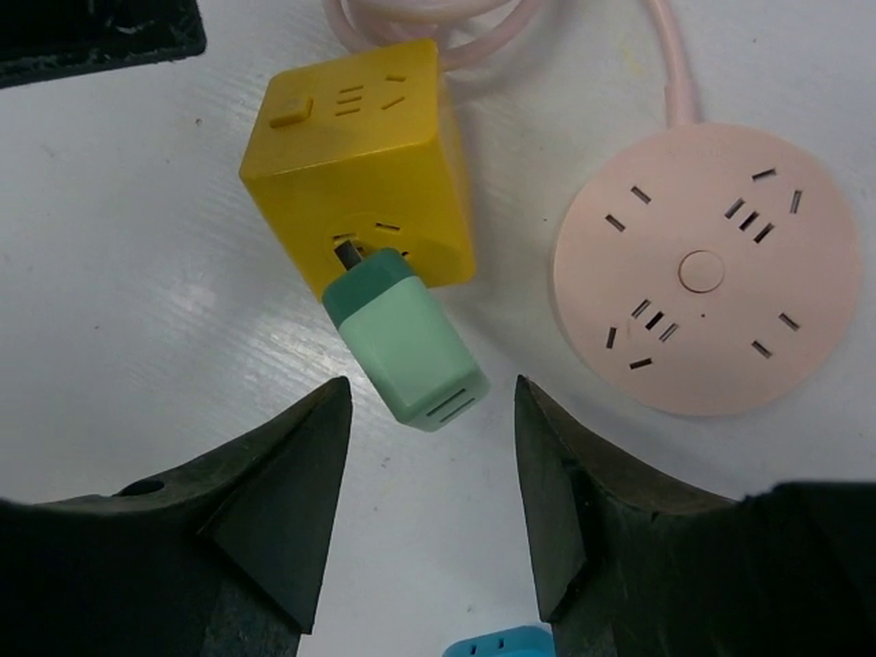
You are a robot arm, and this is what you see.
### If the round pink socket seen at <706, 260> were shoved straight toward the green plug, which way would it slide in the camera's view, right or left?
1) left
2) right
1) left

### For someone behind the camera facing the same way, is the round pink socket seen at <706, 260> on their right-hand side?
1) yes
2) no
1) yes

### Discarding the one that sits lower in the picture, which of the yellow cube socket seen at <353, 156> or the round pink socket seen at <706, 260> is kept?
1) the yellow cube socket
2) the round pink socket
1) the yellow cube socket

